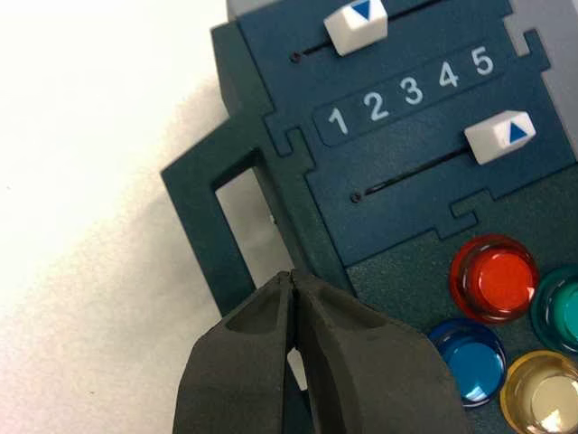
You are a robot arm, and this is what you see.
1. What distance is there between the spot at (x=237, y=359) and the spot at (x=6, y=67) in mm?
~229 millimeters
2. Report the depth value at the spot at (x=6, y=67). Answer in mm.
~210 millimeters
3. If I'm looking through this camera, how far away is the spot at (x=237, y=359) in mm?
~76 millimeters
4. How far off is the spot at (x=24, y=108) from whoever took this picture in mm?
~211 millimeters
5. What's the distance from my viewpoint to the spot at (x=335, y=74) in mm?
~144 millimeters
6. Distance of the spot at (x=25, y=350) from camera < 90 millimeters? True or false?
False
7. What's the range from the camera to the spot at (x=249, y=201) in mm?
~226 millimeters
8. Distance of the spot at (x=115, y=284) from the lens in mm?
~214 millimeters
